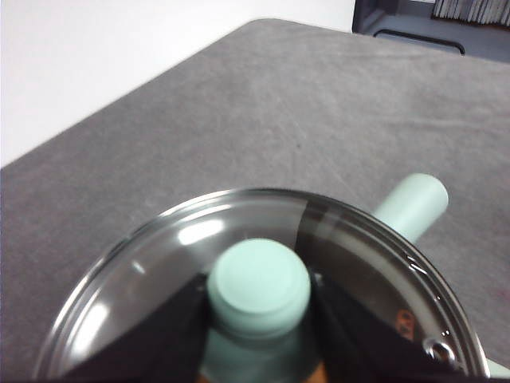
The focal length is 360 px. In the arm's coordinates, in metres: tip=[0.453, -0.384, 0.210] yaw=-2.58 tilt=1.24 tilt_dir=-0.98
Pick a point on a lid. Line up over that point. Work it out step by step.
Lid: pixel (263, 263)
Going straight down, the gripper lands at: (263, 278)
Gap right in the picture ≈ 0.002 m
Gap up in the picture ≈ -0.008 m (measured parallel to the ground, though from here the point appears above the landing spot)
Picture right, in the arm's axes = (cos(yaw), sin(yaw)) = (cos(-2.58), sin(-2.58)) = (-0.846, -0.533)
Picture up, in the arm's axes = (-sin(yaw), cos(yaw)) = (0.533, -0.846)
Move = gap right × picture right + gap up × picture up = 0.002 × (-0.846, -0.533) + (-0.008) × (0.533, -0.846) = (-0.006, 0.006) m
New position = tip + move = (0.453, -0.384) + (-0.006, 0.006) = (0.447, -0.378) m
Length of the move = √((-0.006)² + 0.006²) = 0.008 m
Lined up before moving (within 0.02 m)? 0.008 < 0.02, so yes
